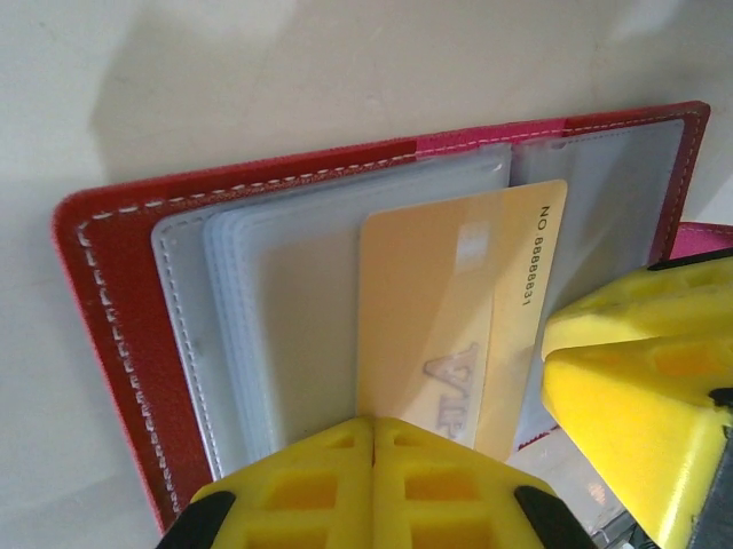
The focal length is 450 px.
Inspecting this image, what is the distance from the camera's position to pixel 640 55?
114 millimetres

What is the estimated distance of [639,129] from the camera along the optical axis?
4.38 inches

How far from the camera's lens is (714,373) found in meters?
0.08

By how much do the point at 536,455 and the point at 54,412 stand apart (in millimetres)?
164

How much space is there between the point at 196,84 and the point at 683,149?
129mm

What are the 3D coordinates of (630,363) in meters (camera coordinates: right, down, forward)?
(0.054, 0.018, 0.092)

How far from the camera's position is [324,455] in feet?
0.24

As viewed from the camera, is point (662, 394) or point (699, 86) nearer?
point (662, 394)

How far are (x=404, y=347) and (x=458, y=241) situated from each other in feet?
0.08

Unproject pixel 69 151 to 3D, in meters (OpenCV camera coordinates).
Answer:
(-0.039, -0.016, 0.058)

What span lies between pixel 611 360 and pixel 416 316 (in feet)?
0.14

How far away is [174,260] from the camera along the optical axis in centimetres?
6.3

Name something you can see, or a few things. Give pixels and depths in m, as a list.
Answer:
- thin golden-yellow plastic card (447, 309): 0.093 m
- card holder (115, 332): 0.064 m

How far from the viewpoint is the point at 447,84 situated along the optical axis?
0.09 meters

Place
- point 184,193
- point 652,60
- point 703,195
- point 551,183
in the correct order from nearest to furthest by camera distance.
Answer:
point 184,193
point 551,183
point 652,60
point 703,195

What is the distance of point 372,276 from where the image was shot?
7.9 centimetres

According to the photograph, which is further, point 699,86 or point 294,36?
point 699,86

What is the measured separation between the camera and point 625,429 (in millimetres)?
89
